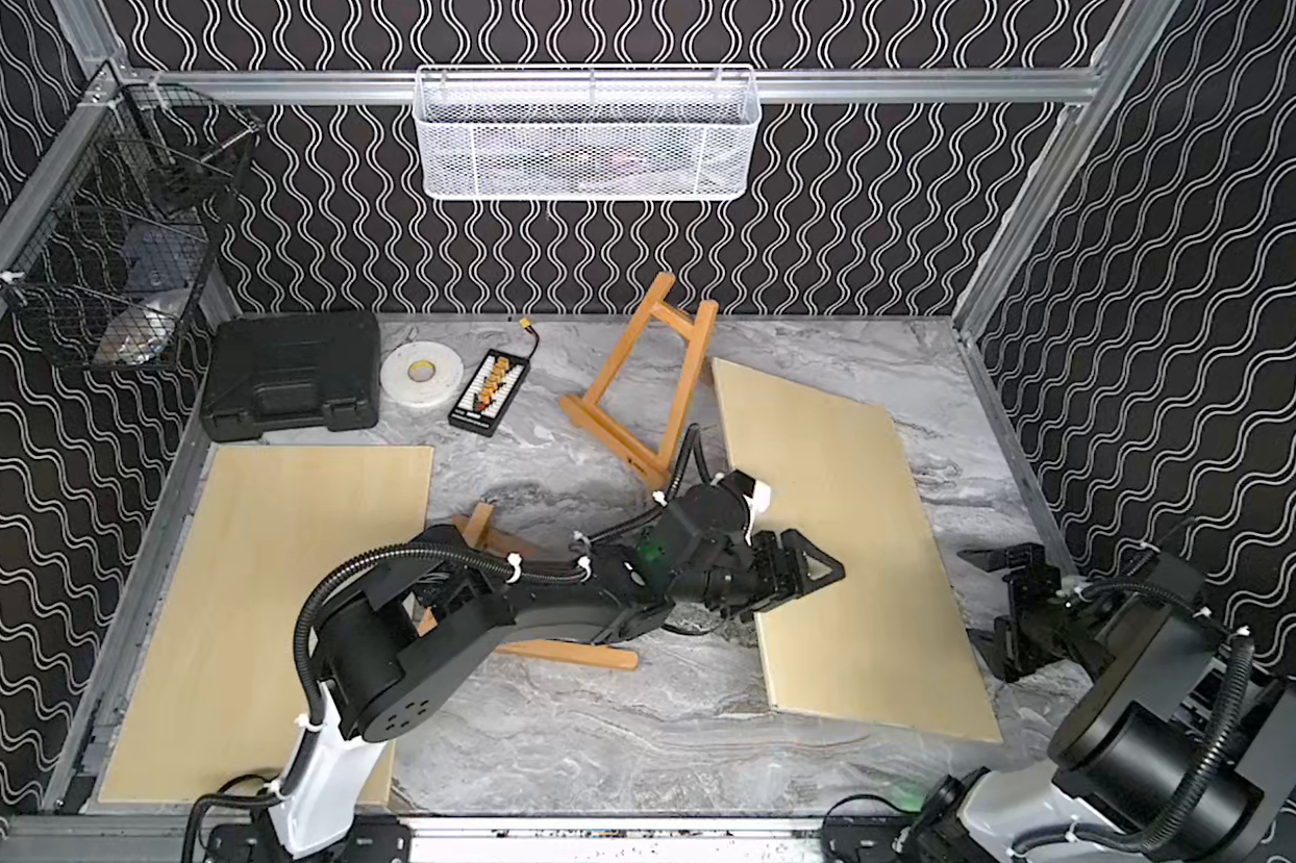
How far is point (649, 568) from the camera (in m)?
0.724
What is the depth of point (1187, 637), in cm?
47.5
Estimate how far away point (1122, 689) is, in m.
0.466
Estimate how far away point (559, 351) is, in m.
1.189
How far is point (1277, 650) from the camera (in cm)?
70.9
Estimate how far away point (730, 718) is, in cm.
85.5
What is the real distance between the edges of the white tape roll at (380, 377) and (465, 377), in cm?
12.5
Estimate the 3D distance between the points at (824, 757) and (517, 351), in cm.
67.3
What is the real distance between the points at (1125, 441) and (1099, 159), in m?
0.358
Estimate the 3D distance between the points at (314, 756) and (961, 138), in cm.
104.4
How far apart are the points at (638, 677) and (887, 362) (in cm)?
62.9
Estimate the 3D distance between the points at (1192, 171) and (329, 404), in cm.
104.1
